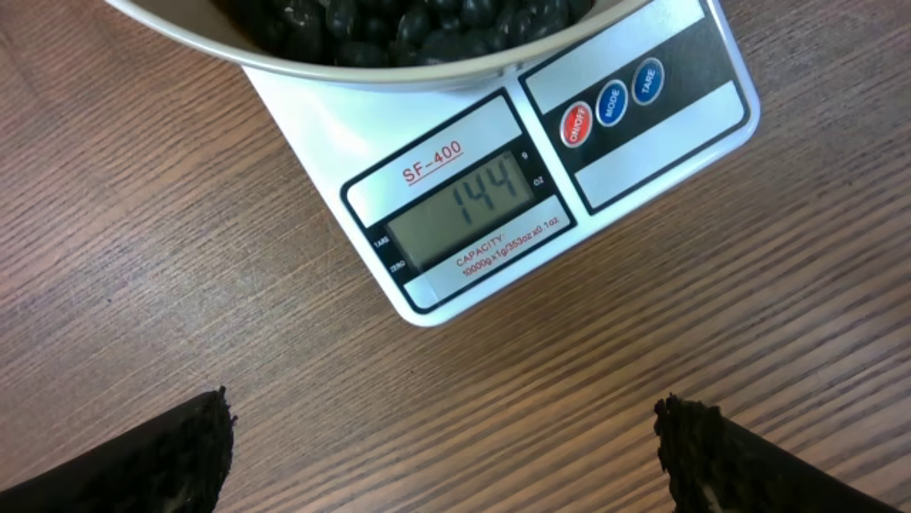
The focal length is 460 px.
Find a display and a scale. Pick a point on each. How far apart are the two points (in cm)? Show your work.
Display: pixel (457, 214), depth ~ 16.5 cm
Scale: pixel (473, 177), depth ~ 16.3 cm
Gap in the image plane ~ 1.4 cm
Depth gap = 16.5 - 16.3 = 0.2 cm
Total distance = sqrt(gap in the image plane**2 + depth gap**2) = sqrt(1.4**2 + 0.2**2) = 1.4 cm
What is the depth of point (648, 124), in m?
0.163
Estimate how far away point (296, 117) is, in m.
0.157
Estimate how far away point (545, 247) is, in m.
0.169
